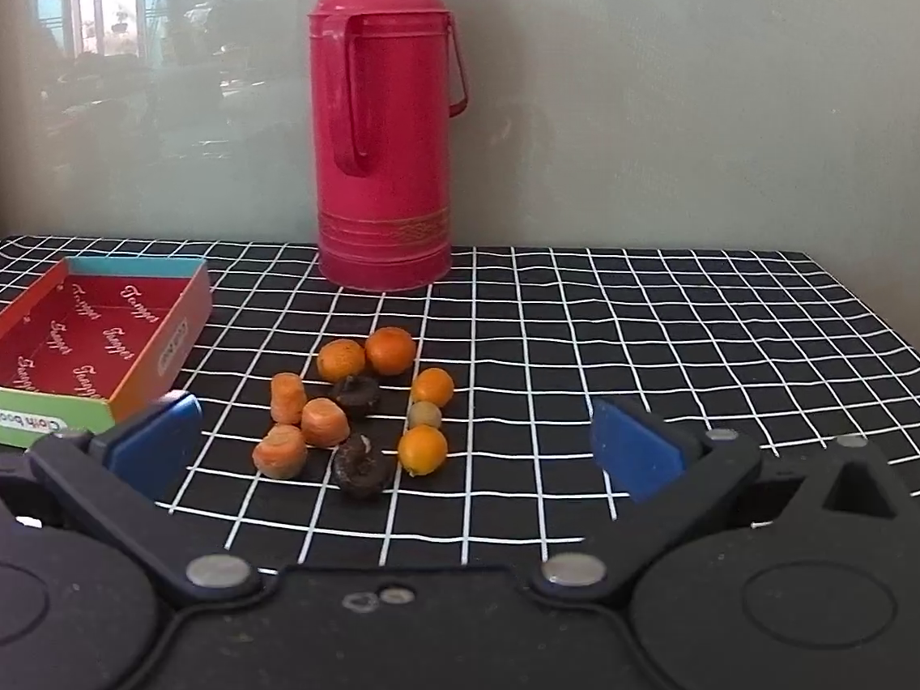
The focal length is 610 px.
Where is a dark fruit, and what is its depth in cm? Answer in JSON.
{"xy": [361, 468], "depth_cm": 35.8}
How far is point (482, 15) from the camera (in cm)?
65.3
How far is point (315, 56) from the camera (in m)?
0.57
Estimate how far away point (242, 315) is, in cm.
58.3
